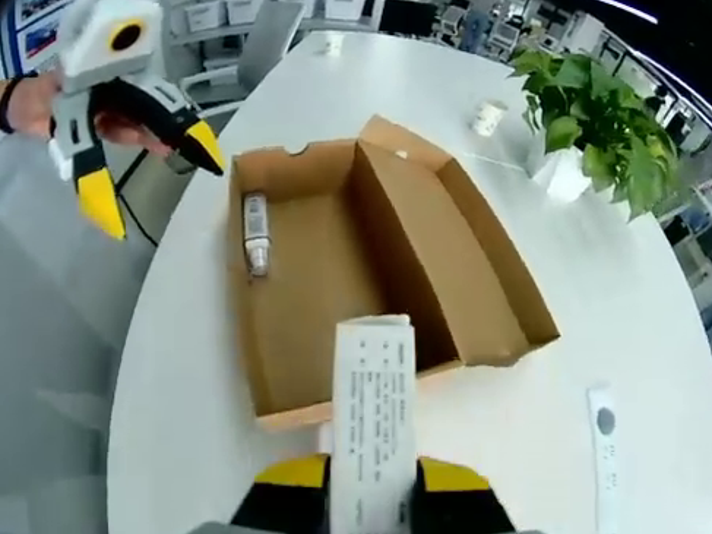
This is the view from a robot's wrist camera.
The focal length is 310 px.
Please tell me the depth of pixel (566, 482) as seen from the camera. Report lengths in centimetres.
22.5 centimetres
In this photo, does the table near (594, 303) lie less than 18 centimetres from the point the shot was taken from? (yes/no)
no
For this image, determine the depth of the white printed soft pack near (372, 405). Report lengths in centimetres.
9.0 centimetres
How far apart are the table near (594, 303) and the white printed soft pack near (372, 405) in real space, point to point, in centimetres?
47.0 centimetres
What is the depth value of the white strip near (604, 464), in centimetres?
23.4 centimetres
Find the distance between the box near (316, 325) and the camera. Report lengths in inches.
12.2 inches
